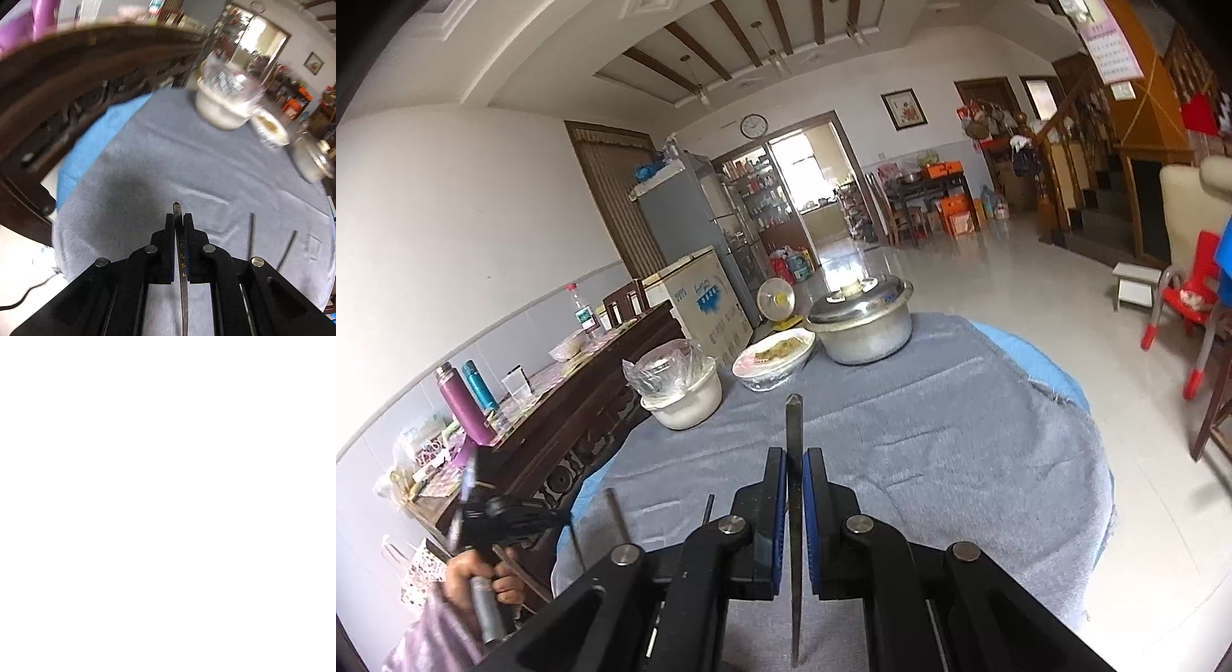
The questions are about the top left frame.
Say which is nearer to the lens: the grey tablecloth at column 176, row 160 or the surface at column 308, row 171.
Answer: grey tablecloth at column 176, row 160
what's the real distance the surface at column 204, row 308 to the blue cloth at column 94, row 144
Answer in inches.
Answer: 12.2
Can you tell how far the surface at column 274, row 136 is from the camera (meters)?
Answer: 0.421
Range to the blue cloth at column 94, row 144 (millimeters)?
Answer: 254
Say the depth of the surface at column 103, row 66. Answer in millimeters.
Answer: 225
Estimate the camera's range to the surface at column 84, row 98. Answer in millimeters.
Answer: 245
